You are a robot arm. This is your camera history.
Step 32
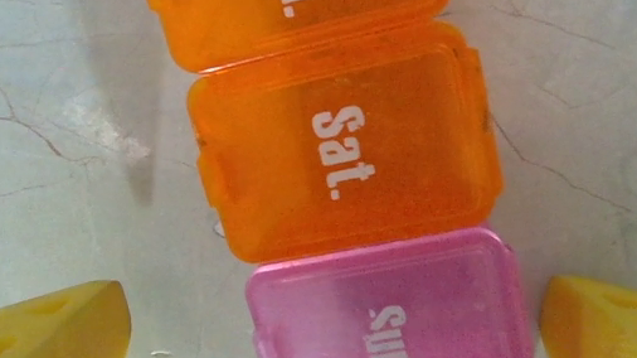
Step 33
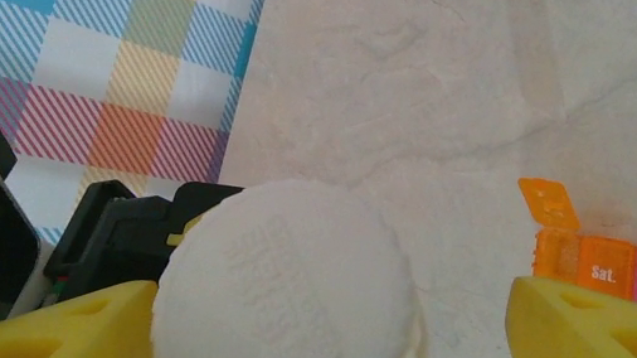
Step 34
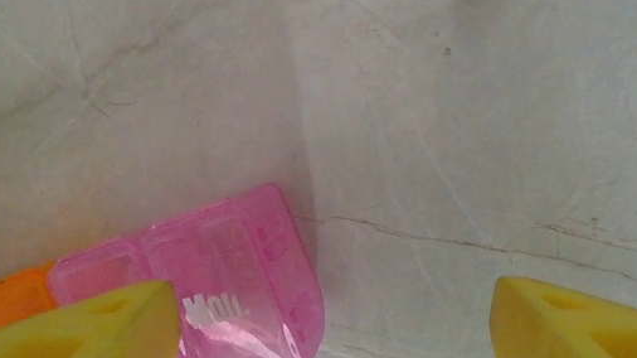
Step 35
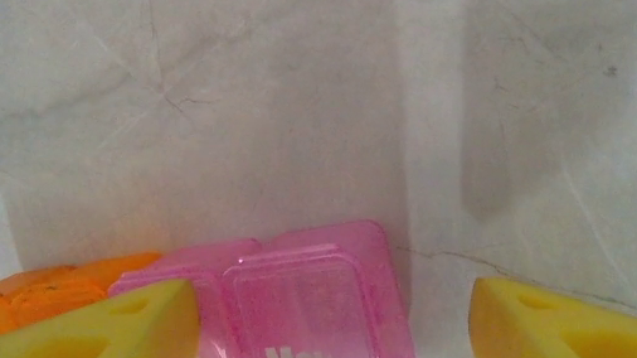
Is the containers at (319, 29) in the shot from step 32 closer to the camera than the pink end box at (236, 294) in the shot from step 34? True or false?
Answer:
true
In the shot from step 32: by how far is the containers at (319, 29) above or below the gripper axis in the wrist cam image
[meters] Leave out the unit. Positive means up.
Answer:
0.051
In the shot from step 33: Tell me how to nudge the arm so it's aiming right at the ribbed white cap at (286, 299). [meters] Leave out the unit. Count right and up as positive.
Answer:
[-0.007, 0.016]
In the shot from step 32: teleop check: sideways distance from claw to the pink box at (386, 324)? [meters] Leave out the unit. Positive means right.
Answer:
0.009
